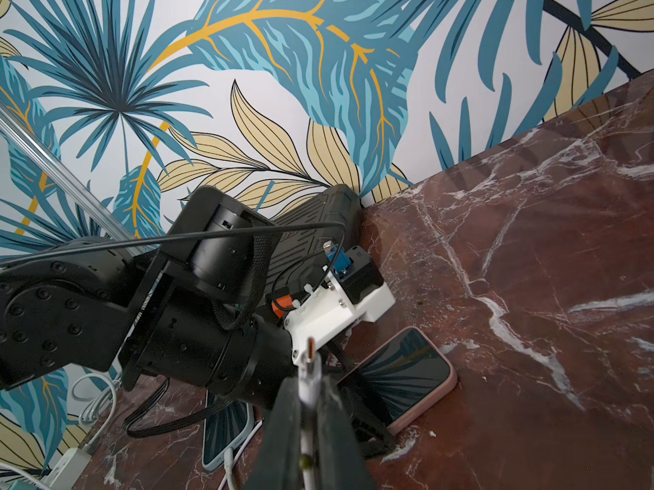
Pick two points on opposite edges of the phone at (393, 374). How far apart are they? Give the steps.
Physical span ≈ 7.2 cm
Edge pixels: (375, 351), (424, 412)
Span in pixels = √((424 − 375)² + (412 − 351)²) = 78 px
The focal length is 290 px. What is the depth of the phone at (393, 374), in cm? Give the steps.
Distance = focal length × physical span / span in pixels = 290 × 7.2 / 78 = 26.8 cm
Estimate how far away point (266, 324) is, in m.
0.231
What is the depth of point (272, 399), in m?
0.213
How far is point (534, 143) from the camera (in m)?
0.418
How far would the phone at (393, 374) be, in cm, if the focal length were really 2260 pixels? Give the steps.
Distance = focal length × physical span / span in pixels = 2260 × 7.2 / 78 = 208.6 cm
